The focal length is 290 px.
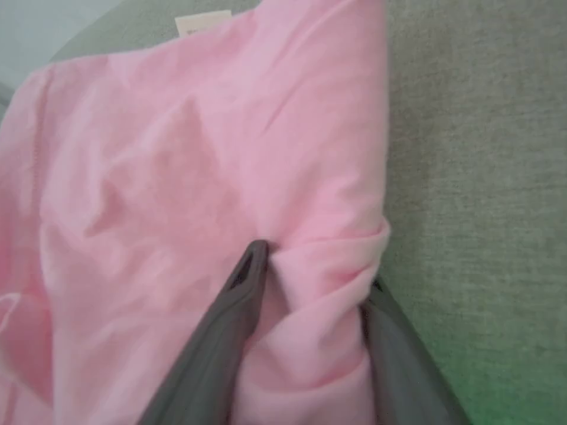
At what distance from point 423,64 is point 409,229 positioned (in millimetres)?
64

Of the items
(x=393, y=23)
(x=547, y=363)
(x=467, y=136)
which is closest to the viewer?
(x=547, y=363)

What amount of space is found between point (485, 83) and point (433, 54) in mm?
24

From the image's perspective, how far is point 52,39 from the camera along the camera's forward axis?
2.085 ft

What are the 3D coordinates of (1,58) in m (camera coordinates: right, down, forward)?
(-0.675, -0.370, 0.712)

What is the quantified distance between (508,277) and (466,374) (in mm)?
31

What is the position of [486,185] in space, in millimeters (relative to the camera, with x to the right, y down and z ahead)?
(63, -8, 86)

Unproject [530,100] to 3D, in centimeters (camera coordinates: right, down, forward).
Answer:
(7.9, -3.6, 8.5)

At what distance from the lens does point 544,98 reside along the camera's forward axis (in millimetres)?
83

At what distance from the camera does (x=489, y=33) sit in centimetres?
9.8

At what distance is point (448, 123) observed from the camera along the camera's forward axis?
0.317 ft

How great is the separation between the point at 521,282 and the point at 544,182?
3.0cm

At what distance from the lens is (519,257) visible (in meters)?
0.079

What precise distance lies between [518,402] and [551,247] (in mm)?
44

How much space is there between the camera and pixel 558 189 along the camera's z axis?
77 millimetres

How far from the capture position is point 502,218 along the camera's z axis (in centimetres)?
8.2

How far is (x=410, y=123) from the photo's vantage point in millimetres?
103

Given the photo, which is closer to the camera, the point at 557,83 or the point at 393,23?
the point at 557,83

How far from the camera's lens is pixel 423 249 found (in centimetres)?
9.2

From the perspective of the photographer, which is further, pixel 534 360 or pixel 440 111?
pixel 440 111

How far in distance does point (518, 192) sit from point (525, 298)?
0.102 ft

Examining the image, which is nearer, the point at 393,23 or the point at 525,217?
the point at 525,217

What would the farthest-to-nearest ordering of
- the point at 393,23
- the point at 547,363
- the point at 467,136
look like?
the point at 393,23, the point at 467,136, the point at 547,363
